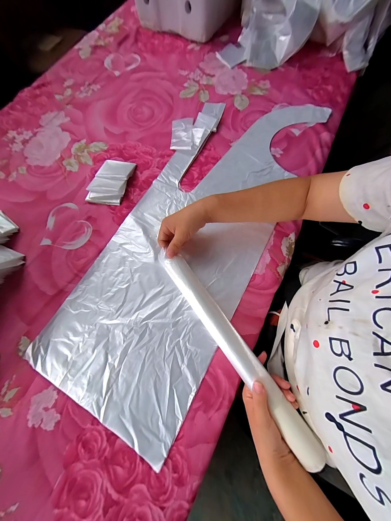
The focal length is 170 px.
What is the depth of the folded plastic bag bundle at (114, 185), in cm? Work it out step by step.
Edge pixels: (118, 160), (99, 204)
Real size ~ 11.8 cm
Size in the image = sqrt((118 - 99)**2 + (204 - 160)**2) = 48 px
Distance from the camera = focal length * real size / size in the image = 170 * 11.8 / 48 = 41.8 cm
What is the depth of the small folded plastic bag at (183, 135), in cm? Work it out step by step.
Edge pixels: (181, 118), (181, 149)
Real size ~ 8.6 cm
Size in the image = 149 - 118 = 31 px
Distance from the camera = focal length * real size / size in the image = 170 * 8.6 / 31 = 47.2 cm
